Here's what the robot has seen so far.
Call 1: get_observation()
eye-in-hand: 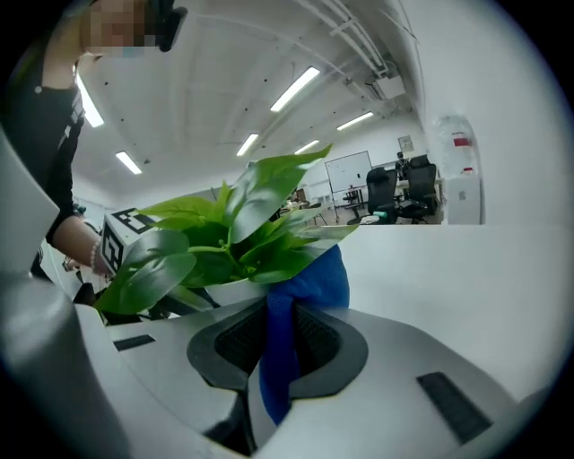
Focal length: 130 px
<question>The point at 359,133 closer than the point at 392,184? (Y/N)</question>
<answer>N.</answer>
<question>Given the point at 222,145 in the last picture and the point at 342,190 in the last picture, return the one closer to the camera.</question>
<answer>The point at 342,190 in the last picture.</answer>
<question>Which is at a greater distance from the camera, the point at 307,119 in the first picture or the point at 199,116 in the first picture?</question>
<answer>The point at 307,119 in the first picture.</answer>
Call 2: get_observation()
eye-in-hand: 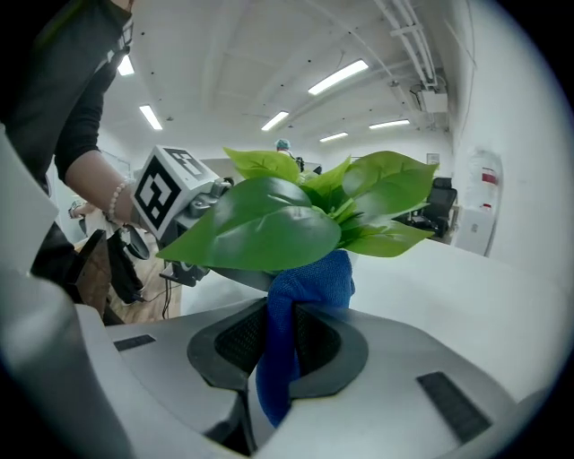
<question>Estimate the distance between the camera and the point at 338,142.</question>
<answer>4.81 m.</answer>
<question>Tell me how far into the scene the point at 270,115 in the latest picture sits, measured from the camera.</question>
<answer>3.69 m.</answer>
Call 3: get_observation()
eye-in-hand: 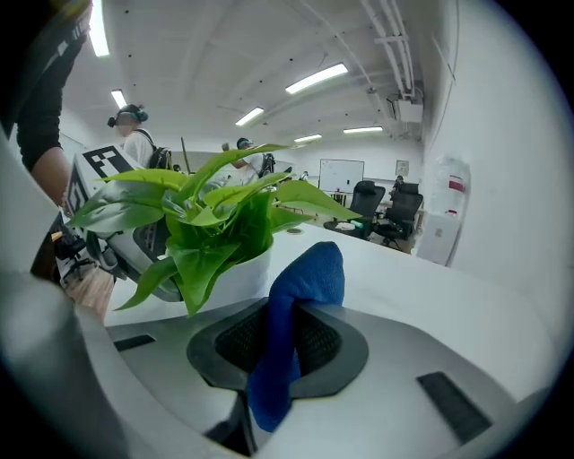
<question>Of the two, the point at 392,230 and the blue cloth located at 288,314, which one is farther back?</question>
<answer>The point at 392,230.</answer>
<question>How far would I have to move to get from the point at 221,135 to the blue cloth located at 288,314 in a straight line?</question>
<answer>5.57 m.</answer>
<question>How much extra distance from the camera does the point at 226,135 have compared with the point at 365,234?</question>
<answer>2.52 m.</answer>
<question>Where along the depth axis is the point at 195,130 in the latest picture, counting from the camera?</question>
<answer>3.42 m.</answer>
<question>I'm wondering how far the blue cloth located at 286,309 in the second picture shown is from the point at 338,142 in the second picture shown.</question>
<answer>6.34 m.</answer>
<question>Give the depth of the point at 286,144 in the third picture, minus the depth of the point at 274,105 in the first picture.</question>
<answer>3.10 m.</answer>
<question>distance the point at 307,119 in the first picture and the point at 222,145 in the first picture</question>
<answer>2.98 m.</answer>
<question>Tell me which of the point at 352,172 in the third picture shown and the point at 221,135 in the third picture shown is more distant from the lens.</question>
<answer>The point at 221,135 in the third picture shown.</answer>
